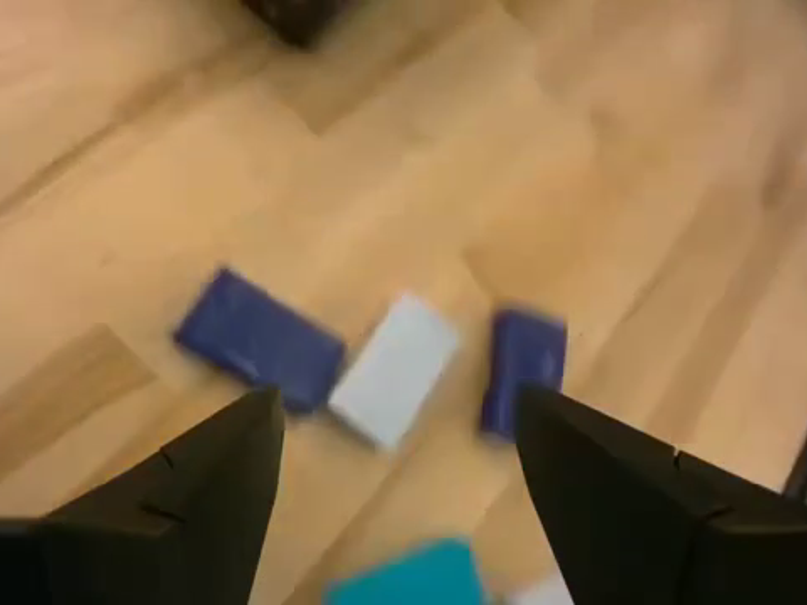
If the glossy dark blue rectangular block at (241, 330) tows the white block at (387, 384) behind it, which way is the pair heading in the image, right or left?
left
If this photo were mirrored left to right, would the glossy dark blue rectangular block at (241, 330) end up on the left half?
no
